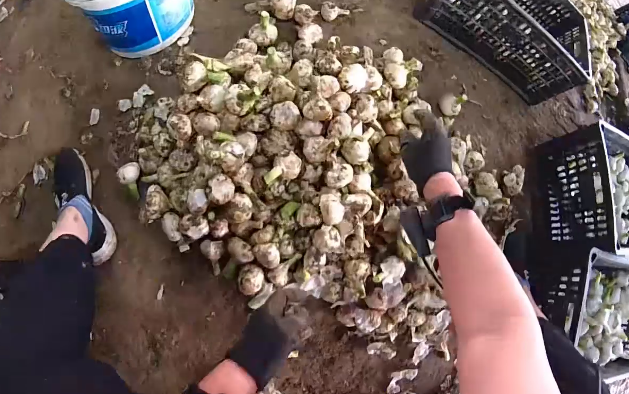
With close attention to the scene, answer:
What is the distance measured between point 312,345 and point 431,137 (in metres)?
0.432

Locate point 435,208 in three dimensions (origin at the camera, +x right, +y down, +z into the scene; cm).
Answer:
(15.0, 1.4, 38.7)

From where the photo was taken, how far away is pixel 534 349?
22.5 centimetres

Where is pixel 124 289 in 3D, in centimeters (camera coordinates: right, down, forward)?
(-36.4, 17.1, 52.7)

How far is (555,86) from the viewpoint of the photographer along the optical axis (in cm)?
66.8

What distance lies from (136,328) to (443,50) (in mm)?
916

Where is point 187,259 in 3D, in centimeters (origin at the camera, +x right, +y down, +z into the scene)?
(-23.4, 11.3, 56.1)

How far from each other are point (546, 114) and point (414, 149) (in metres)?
0.645

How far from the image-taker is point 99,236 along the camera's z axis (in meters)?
0.491

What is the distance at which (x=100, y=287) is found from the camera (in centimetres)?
51.5

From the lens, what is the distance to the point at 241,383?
289 millimetres

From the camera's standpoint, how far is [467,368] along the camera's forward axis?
26.5 centimetres

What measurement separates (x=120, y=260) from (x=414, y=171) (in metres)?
0.537

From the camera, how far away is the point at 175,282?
0.551 metres

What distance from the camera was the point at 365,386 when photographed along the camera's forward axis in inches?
22.97

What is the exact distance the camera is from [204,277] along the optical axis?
566mm
